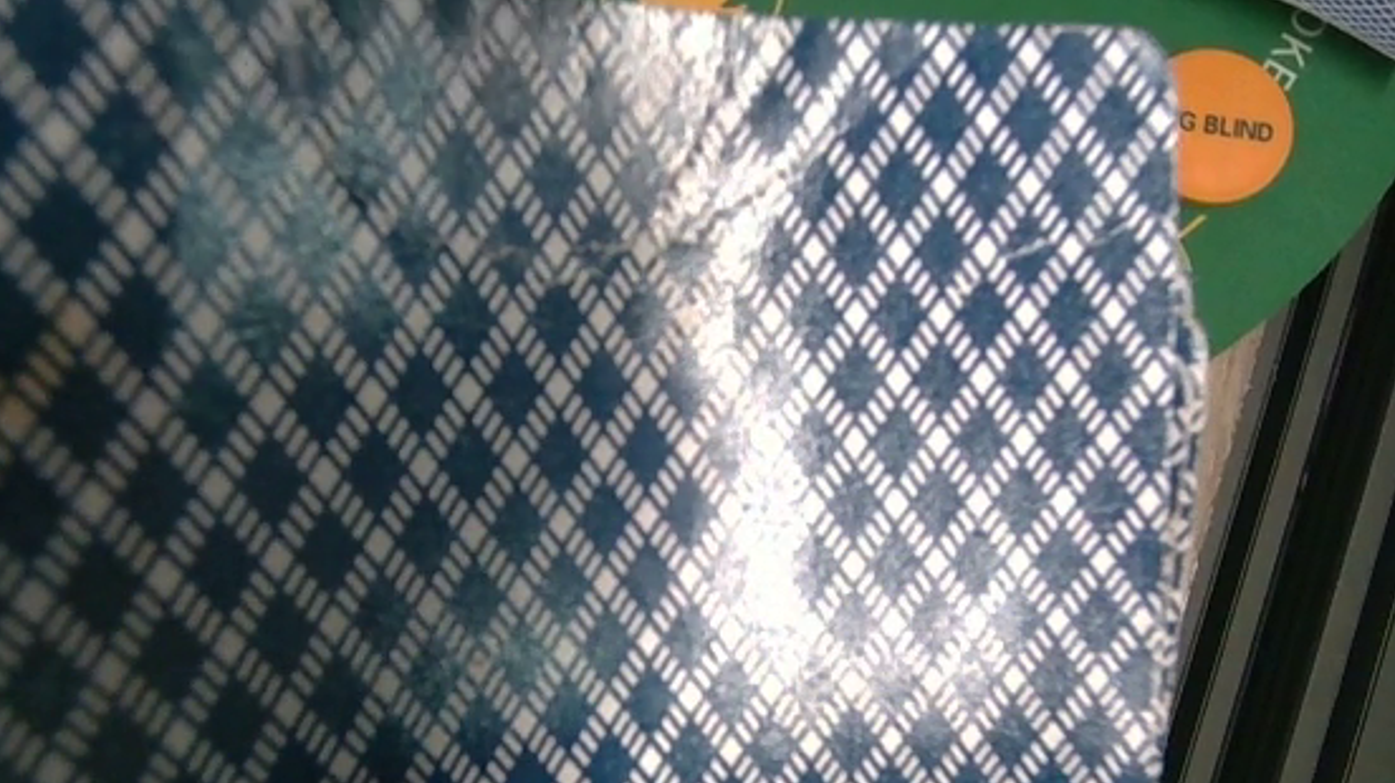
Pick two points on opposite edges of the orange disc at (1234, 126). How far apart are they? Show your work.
Physical size ≈ 4.6 cm
Opposite edges: (1228, 52), (1240, 200)
Apparent size = √((1240 - 1228)² + (200 - 52)²) = 148 px
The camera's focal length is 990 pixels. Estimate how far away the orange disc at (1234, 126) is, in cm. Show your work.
Distance = focal length × physical size / apparent size = 990 × 4.6 / 148 = 30.8 cm
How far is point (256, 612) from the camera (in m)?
0.044
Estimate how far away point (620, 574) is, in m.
0.047
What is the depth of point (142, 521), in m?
0.042
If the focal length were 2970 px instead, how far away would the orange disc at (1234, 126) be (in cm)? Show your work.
Distance = focal length × physical size / apparent size = 2970 × 4.6 / 148 = 92.3 cm
